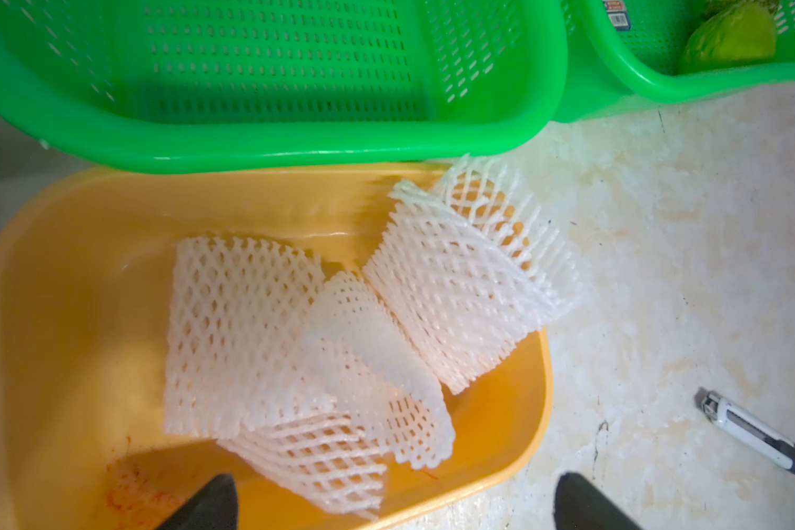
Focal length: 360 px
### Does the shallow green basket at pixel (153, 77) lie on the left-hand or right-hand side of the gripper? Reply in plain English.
To grasp the shallow green basket at pixel (153, 77), the jaws have to slide left.

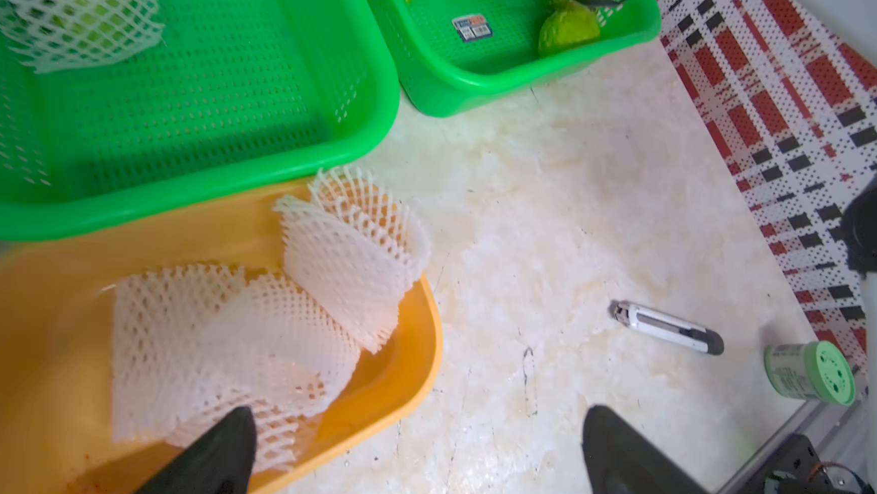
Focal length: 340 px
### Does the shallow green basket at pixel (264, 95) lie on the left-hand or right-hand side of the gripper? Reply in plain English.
To grasp the shallow green basket at pixel (264, 95), the jaws have to slide left.

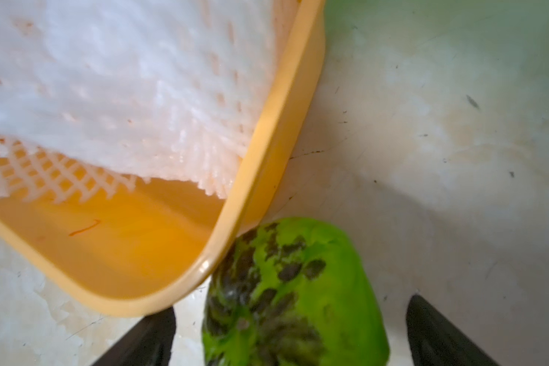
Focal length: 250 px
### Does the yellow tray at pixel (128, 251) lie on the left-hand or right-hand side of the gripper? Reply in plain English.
To grasp the yellow tray at pixel (128, 251), the jaws have to slide left.

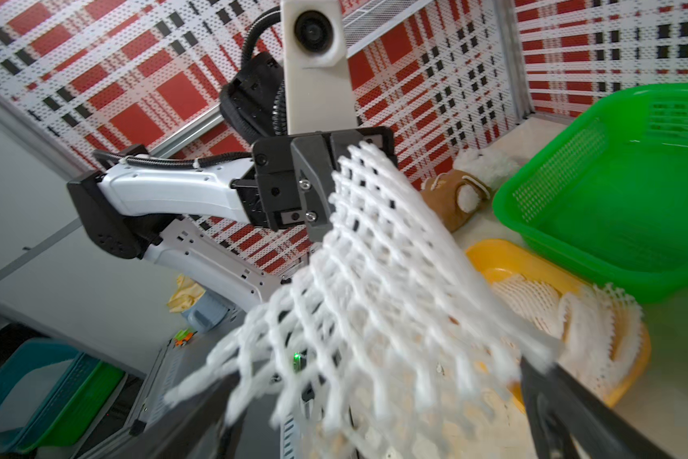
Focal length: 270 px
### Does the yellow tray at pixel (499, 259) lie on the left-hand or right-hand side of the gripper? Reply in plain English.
To grasp the yellow tray at pixel (499, 259), the jaws have to slide right.

